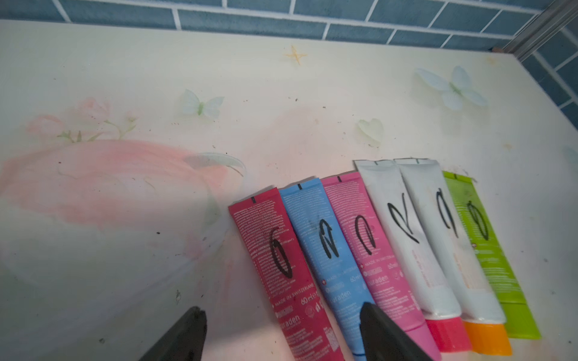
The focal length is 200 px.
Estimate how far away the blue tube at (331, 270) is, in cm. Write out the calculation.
True size ≈ 3.5 cm
Edges: (315, 278), (355, 261)
Apparent size = √((355 - 315)² + (278 - 261)²) = 43 px
Depth = focal length × true size / apparent size = 200 × 3.5 / 43 = 16.3 cm
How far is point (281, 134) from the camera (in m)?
0.216
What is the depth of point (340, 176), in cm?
20.4
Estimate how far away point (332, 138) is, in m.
0.226
